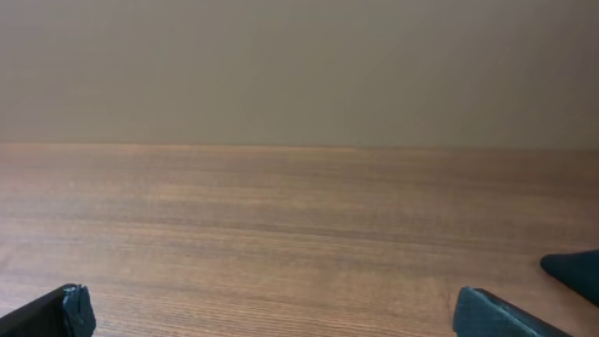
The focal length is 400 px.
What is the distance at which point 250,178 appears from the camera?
0.54 meters

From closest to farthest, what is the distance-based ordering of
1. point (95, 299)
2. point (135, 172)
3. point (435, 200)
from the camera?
point (95, 299) → point (435, 200) → point (135, 172)

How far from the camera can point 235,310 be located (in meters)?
0.34

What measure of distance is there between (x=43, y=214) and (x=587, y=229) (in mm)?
620

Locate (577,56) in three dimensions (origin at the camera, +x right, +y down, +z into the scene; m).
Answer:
(0.357, -0.145, 0.526)

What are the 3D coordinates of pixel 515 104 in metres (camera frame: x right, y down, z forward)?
(0.299, -0.090, 0.564)

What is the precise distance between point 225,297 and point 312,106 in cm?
33.8

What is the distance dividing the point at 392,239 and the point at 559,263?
0.14 metres

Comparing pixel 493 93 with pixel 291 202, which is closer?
pixel 291 202

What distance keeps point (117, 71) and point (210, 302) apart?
43.7 cm

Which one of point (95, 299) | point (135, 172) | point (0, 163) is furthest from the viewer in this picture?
point (0, 163)

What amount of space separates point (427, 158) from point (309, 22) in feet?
0.84

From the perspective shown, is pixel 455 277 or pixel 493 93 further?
pixel 493 93

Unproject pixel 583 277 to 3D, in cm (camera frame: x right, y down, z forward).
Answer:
(23.5, 9.1, 34.2)

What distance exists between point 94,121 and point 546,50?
27.21 inches

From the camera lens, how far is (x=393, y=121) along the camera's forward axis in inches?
23.55

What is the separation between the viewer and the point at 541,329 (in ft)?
0.24

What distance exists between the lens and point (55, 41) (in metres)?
0.60

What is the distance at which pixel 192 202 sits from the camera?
19.41 inches

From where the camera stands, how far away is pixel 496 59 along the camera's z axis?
539 mm

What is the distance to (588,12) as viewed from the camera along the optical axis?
50.1 centimetres

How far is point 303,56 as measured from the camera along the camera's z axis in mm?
566

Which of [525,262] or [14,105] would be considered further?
[14,105]
